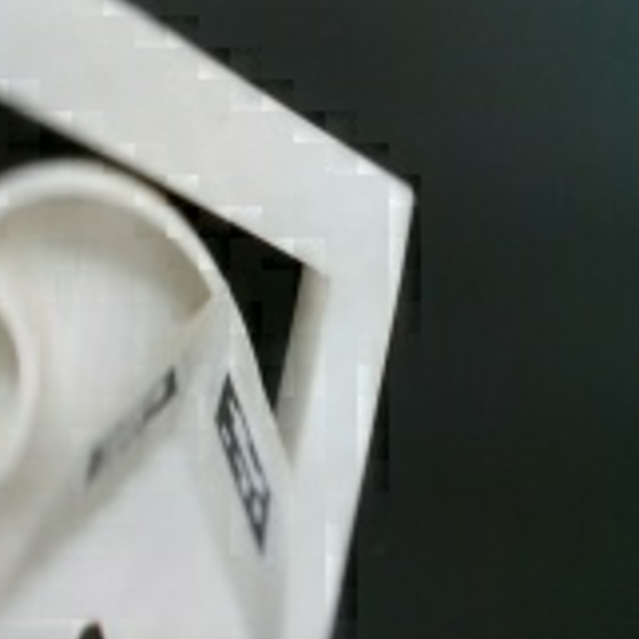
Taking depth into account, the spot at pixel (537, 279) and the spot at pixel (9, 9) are 6.8 inches apart.
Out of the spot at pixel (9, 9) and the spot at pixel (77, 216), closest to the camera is the spot at pixel (9, 9).
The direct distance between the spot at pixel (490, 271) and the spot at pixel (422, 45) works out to 2.0 inches.
